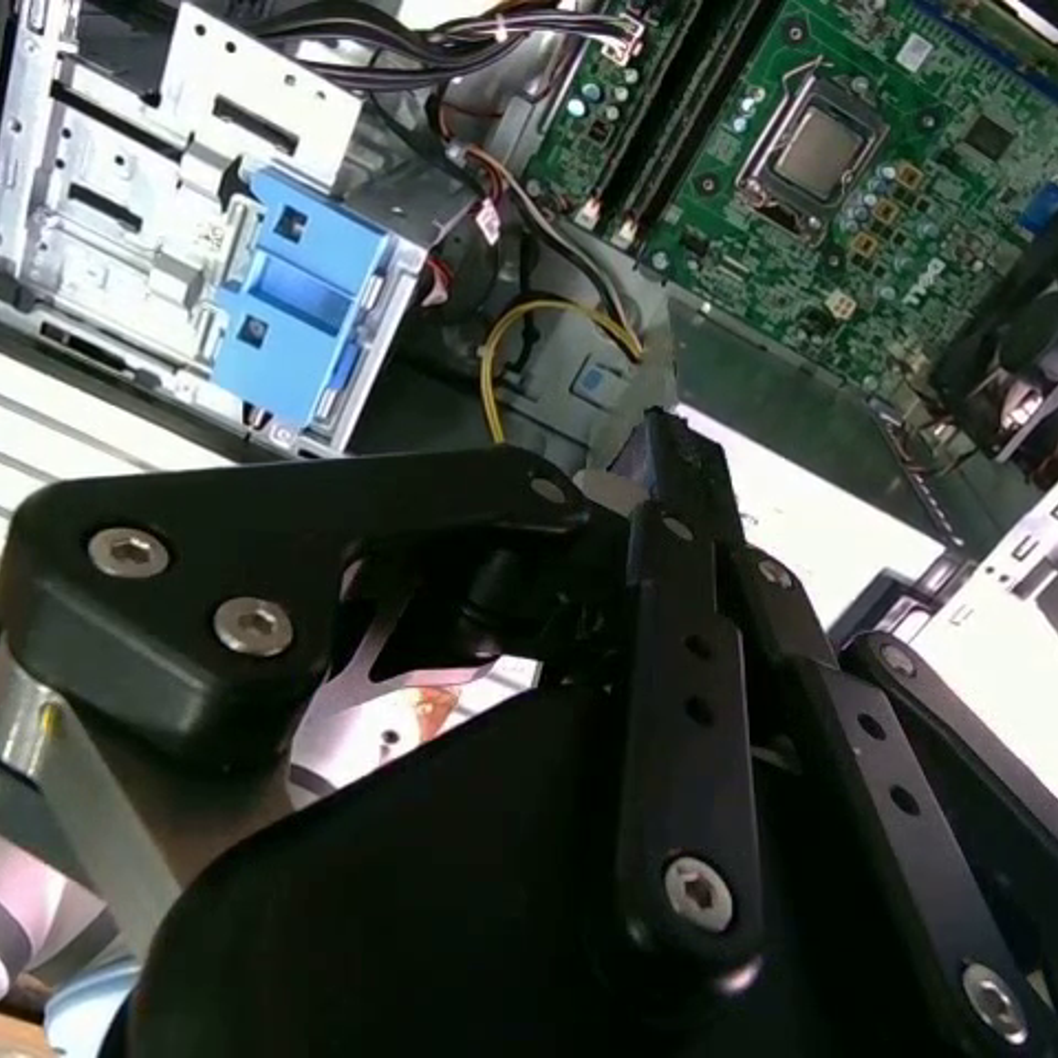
> Before I do anything, I need to know how wide the cpu socket is. No need to be exact.
That'd be about 5 centimeters.
> Find the depth of the cpu socket. No need to be exact.
41 centimeters.
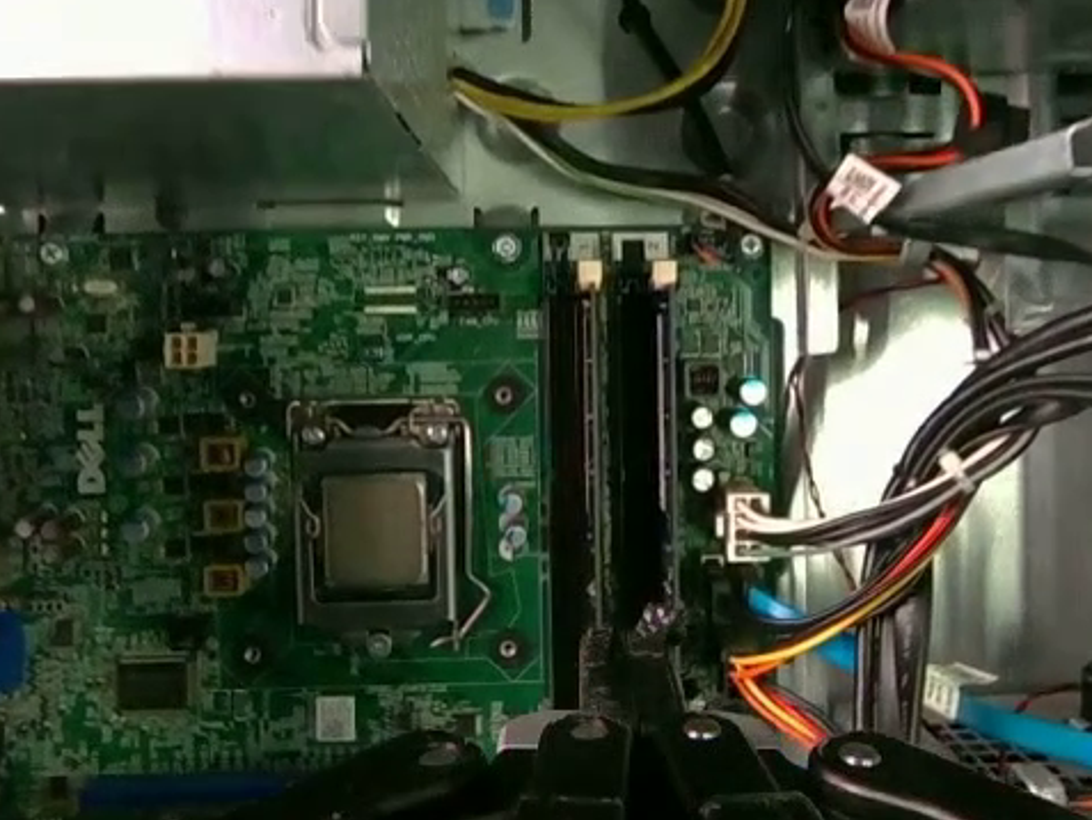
> Find the depth of the motherboard. No need to be exact.
26 centimeters.
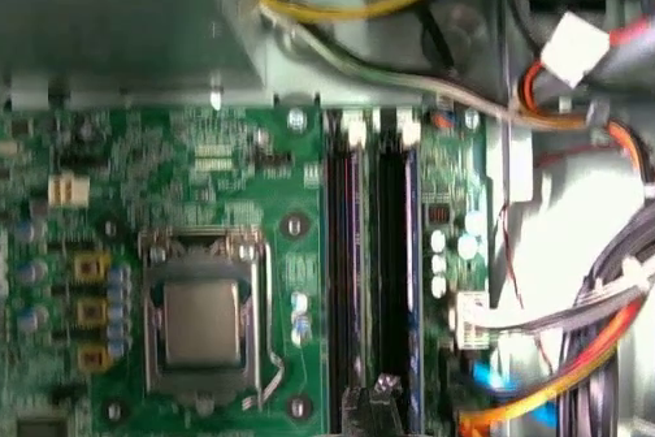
> Find the depth of the motherboard at pixel (124, 314). No need to be exact.
21 centimeters.
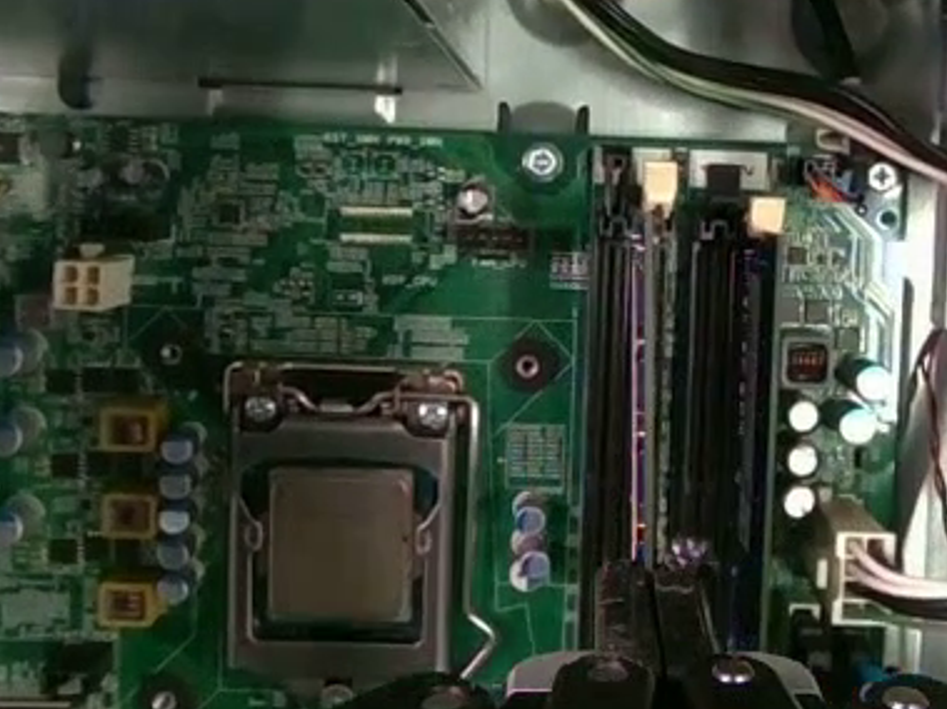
> Find the depth of the motherboard. No need to be exact.
21 centimeters.
